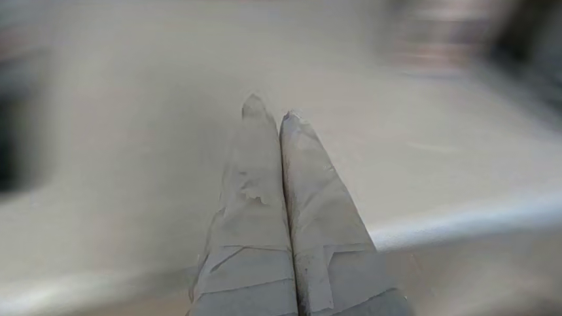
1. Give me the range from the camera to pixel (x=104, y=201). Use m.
0.371
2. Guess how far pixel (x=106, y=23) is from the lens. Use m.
0.599
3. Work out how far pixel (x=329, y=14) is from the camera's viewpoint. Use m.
0.800
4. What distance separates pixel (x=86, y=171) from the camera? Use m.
0.388
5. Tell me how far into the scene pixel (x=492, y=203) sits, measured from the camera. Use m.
0.516
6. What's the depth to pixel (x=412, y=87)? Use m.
0.676
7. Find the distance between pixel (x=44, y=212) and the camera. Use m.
0.344
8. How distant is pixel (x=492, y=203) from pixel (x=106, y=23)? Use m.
0.571
